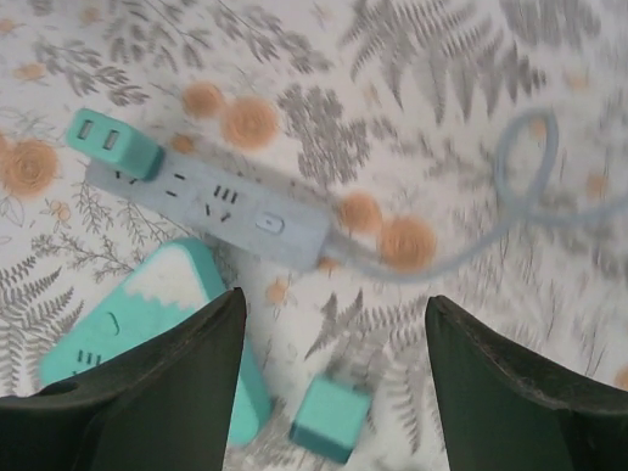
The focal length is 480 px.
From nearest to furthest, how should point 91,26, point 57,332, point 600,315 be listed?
point 600,315, point 57,332, point 91,26

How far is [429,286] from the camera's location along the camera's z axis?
0.330 metres

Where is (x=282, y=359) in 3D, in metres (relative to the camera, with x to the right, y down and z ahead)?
(-0.021, 0.086, 0.334)

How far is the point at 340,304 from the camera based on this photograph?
335 mm

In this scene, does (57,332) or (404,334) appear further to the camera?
(57,332)

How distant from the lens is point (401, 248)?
0.336 m

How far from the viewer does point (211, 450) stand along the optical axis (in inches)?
4.39

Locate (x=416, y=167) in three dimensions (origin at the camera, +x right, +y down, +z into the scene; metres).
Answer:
(0.075, -0.049, 0.344)

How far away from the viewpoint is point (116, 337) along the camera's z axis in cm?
30.9

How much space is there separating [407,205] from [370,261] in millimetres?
48

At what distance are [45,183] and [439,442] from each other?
0.344 m

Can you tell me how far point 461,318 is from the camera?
0.385 ft

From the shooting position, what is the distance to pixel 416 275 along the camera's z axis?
13.08 inches

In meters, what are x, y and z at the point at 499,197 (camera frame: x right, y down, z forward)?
(0.132, -0.027, 0.334)

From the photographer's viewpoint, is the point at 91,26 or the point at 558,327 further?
the point at 91,26

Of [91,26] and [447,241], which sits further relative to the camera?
[91,26]

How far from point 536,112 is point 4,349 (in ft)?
1.392

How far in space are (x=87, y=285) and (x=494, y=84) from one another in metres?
0.334

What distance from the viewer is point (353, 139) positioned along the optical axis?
352 mm

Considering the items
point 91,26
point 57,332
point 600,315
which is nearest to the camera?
point 600,315

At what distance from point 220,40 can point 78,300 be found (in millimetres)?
222

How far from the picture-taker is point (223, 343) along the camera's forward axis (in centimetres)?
12.2

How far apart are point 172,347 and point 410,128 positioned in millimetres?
288
